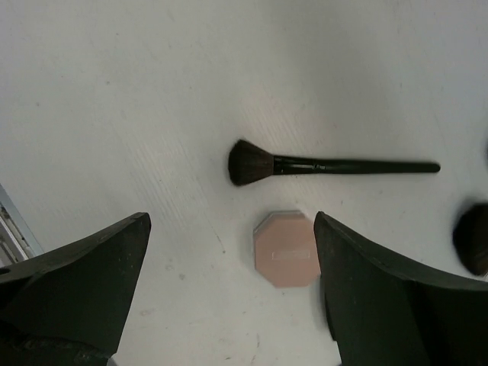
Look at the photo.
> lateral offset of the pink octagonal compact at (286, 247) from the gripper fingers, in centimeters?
4.2 centimetres right
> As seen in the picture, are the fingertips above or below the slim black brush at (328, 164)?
below
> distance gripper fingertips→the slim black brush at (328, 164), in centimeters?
14.6 centimetres
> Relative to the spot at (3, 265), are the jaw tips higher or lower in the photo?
higher
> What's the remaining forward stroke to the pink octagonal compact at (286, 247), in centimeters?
4.1 centimetres
